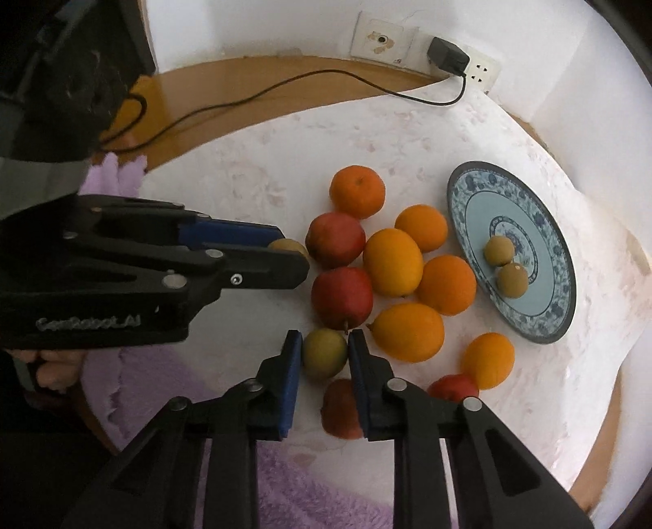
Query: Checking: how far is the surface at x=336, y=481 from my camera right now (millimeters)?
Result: 103 millimeters.
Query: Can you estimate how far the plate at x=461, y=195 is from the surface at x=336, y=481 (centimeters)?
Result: 22 centimeters.
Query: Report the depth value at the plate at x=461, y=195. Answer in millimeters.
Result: 181 millimeters.
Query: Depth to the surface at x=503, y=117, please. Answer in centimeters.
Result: 26 centimeters.
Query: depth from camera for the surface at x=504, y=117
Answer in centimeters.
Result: 26 centimeters.
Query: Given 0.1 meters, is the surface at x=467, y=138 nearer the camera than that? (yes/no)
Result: No.
